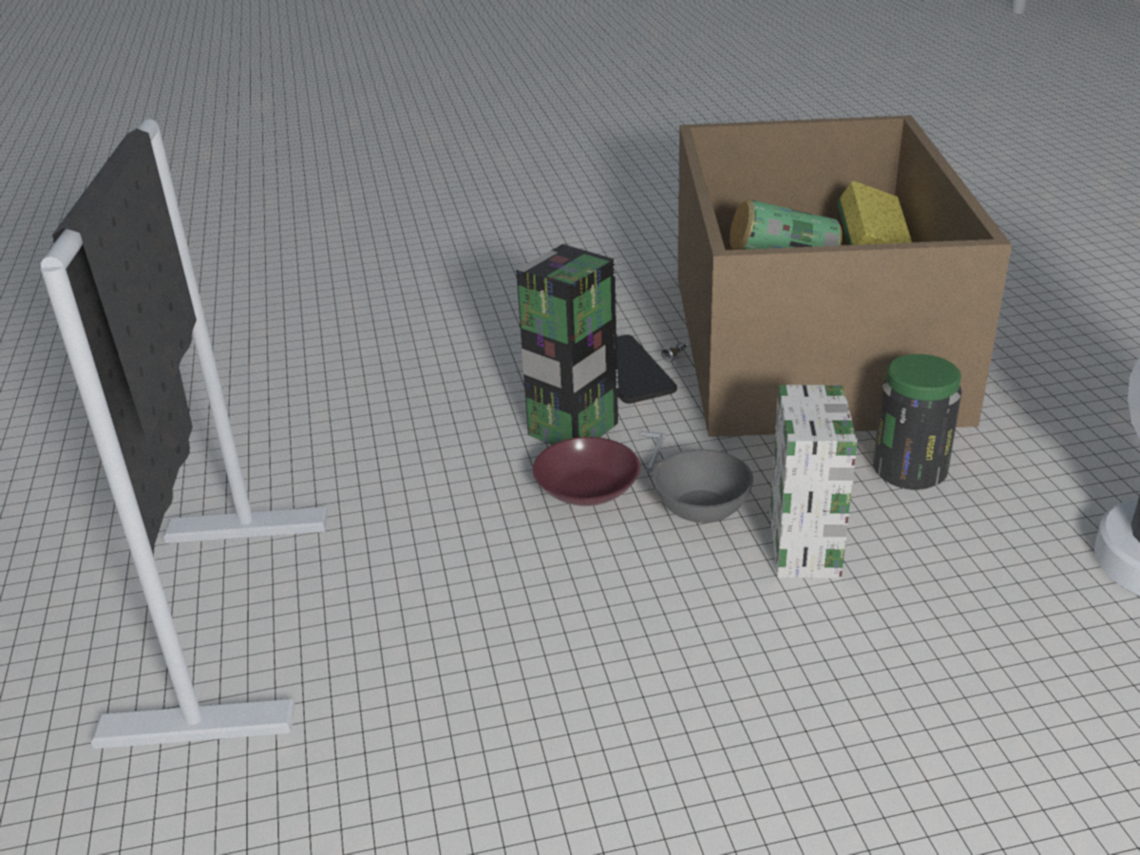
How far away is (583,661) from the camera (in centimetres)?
101.7

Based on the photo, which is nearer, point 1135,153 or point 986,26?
point 1135,153

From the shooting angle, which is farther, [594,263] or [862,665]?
[594,263]

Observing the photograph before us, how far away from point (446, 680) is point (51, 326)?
2.986 ft

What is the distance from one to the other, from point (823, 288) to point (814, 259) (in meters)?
0.034

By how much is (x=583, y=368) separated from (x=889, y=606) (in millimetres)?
397

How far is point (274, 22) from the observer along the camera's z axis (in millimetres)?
2927

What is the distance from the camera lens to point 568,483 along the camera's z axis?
1232 millimetres

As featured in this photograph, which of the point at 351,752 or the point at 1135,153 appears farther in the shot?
the point at 1135,153

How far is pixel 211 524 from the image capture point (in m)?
1.183

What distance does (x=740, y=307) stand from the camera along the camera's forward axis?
121.1 centimetres

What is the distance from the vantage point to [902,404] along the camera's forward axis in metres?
1.151

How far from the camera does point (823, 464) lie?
1.024m

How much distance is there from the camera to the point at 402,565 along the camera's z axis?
3.726 feet

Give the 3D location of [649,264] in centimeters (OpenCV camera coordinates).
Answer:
(11.4, -23.4, 167.5)

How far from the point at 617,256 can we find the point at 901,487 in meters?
0.649

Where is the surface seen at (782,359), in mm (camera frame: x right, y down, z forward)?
(227, -73, 1246)
